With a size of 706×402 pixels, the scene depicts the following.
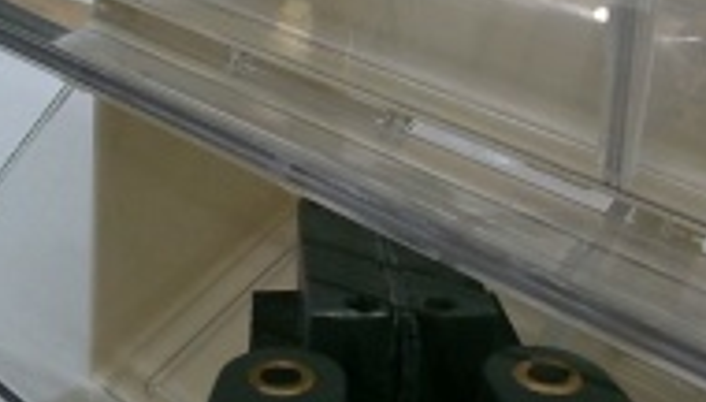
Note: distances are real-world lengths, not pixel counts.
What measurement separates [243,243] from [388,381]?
213mm

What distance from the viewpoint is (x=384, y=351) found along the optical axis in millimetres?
85

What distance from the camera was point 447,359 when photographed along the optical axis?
86 mm

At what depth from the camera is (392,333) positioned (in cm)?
8.5

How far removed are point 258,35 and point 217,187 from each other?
0.329 ft

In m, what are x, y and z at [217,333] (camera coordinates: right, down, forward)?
(-0.046, 0.045, 0.270)

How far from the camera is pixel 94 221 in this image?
0.229m

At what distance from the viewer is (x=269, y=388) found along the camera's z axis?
72mm

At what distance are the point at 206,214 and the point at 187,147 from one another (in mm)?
32

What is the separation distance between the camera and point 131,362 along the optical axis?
261mm

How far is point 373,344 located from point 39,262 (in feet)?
0.572

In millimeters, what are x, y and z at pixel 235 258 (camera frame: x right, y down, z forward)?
(-43, 21, 290)

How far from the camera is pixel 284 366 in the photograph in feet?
0.247

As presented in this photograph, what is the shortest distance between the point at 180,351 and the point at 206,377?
1.5 cm

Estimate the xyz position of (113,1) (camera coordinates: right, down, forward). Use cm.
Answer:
(-5.7, -4.7, 18.7)

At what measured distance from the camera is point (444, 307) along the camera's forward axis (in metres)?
0.089

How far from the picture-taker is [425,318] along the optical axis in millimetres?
86
